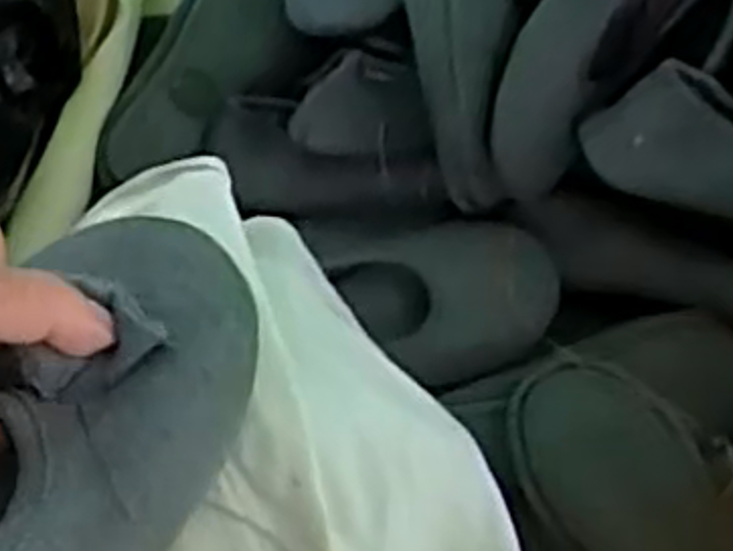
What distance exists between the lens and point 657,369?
2.732 ft

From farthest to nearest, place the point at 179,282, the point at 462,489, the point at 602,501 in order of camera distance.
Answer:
the point at 602,501 → the point at 462,489 → the point at 179,282

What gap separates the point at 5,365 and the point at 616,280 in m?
0.555

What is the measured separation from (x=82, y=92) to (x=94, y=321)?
0.531 m

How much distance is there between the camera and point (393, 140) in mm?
833

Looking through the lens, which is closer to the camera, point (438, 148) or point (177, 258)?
point (177, 258)

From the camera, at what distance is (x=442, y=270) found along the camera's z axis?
31.12 inches

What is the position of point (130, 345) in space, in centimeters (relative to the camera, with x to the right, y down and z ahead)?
(-6.5, 1.9, 35.0)

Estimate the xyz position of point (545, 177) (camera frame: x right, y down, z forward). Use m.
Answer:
(0.111, -0.062, 0.822)

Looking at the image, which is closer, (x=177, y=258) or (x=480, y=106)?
(x=177, y=258)

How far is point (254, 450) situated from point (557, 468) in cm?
44.3

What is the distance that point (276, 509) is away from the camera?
36.9 centimetres

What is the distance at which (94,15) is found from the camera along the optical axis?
2.836 ft

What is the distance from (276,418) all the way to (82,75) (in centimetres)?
50.9

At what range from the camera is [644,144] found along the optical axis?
2.555 feet

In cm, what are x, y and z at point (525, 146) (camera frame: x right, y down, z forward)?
(9.8, -8.0, 81.6)

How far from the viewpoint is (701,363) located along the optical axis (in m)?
0.844

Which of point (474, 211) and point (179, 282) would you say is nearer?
point (179, 282)

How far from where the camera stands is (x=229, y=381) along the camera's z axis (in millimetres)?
349

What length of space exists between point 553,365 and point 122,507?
484mm

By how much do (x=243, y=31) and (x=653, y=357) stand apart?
1.153ft

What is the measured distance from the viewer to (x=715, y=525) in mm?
763

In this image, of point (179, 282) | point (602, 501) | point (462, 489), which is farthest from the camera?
point (602, 501)
